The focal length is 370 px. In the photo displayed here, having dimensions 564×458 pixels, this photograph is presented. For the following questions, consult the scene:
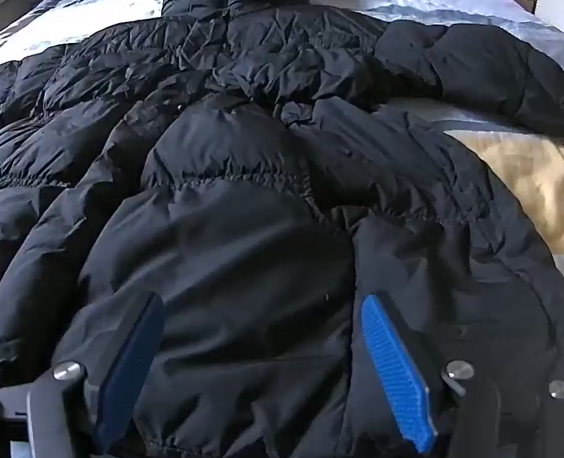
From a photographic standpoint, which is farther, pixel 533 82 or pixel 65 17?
pixel 65 17

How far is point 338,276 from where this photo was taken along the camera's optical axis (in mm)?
211

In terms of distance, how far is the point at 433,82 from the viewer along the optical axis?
15.12 inches

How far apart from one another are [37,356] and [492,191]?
33.0cm

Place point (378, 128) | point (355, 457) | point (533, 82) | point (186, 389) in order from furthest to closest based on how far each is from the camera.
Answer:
point (533, 82)
point (378, 128)
point (186, 389)
point (355, 457)

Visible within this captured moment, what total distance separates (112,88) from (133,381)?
38.9 cm

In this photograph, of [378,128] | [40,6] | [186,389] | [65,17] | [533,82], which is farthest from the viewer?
[40,6]

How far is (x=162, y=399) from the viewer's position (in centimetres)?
15.0

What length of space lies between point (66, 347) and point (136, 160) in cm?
16.3

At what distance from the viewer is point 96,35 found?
1.720 ft

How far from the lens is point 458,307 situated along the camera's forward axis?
0.574 feet

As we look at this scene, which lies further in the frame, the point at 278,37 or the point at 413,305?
the point at 278,37

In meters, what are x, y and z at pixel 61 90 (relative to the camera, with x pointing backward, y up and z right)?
(-0.378, 0.167, -0.272)

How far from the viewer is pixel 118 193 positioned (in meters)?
0.25

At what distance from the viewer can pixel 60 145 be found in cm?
27.9

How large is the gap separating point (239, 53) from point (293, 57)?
0.473ft

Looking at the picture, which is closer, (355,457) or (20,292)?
(355,457)

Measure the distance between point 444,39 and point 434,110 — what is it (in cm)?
12.2

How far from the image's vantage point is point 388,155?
29.3 centimetres

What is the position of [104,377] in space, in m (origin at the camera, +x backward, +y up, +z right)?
(-0.070, -0.033, -0.038)

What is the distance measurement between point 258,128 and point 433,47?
0.969ft

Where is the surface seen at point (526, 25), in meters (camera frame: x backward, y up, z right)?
(-0.614, 0.443, 0.565)

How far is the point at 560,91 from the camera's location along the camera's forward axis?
0.36m
